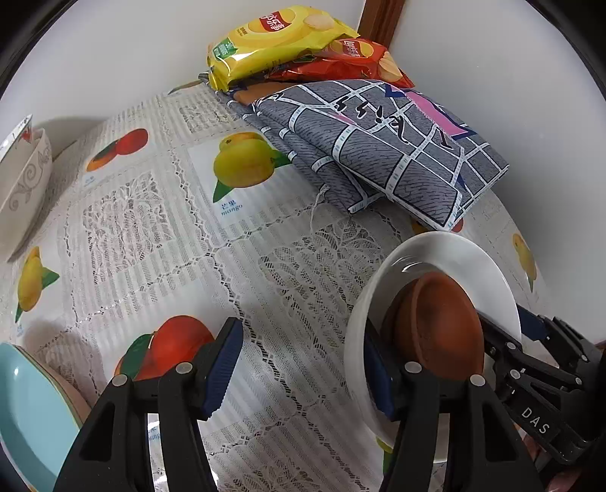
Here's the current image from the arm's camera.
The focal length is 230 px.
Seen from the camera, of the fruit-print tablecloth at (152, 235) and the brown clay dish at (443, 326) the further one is the fruit-print tablecloth.
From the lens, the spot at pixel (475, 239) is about 0.185 m away.
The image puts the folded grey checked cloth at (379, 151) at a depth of 0.129 m.
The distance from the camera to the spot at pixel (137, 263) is 0.136 m.
